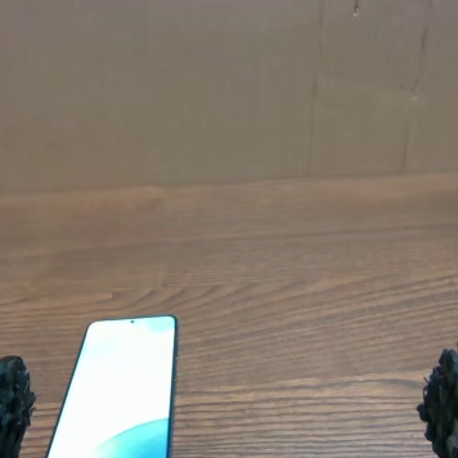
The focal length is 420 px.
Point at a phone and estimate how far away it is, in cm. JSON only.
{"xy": [113, 429], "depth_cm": 26.9}
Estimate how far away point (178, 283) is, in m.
0.413
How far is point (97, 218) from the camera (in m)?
0.538
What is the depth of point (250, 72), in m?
0.563
